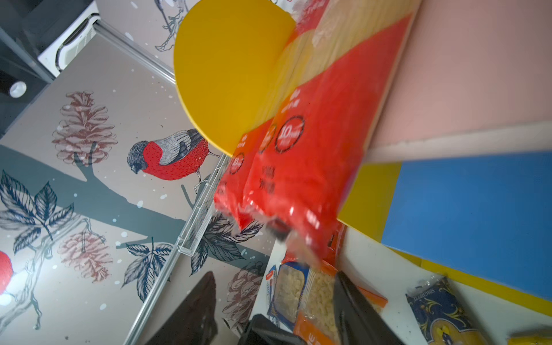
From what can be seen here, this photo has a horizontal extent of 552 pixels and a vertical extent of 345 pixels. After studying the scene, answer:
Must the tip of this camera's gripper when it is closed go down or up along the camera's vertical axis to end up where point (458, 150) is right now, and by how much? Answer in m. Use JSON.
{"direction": "up", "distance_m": 0.056}

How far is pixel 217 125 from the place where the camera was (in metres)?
0.218

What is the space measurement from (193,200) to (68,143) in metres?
0.422

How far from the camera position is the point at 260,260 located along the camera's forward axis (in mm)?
891

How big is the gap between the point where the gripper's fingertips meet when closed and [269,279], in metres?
0.742

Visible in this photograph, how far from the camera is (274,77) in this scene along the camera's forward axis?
222 millimetres

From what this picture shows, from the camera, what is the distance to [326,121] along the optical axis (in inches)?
3.40

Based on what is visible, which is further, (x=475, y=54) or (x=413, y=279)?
(x=413, y=279)

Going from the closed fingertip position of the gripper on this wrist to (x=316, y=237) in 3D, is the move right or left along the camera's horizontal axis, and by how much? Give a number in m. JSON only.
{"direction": "right", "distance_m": 0.017}

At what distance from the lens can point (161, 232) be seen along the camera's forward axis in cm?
72.3

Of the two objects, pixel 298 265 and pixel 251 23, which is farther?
pixel 298 265

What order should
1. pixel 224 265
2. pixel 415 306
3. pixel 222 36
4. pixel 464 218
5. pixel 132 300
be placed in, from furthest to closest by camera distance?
pixel 224 265 → pixel 132 300 → pixel 415 306 → pixel 464 218 → pixel 222 36

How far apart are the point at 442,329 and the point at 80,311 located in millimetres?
930

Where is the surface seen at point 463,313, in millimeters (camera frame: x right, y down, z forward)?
(293, 209, 300)

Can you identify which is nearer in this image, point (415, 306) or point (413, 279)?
point (415, 306)

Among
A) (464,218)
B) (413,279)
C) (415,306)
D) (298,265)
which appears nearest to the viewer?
(464,218)

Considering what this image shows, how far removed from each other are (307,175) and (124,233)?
2.700ft

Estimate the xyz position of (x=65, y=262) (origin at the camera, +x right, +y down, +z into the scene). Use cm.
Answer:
(-64.3, 26.6, 59.4)

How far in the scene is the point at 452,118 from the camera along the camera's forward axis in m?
0.063

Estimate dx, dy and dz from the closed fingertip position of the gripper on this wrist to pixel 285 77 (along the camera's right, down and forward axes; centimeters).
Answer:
(1.1, -13.4, 9.4)

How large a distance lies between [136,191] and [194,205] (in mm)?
202

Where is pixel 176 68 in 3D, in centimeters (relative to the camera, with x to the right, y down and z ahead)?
(-10.3, -9.8, 20.2)

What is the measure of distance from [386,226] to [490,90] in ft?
1.080

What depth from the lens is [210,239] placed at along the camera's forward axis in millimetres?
803

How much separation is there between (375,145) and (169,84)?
2.949ft

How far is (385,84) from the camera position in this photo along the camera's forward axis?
0.283 feet

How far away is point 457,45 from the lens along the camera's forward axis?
0.070 meters
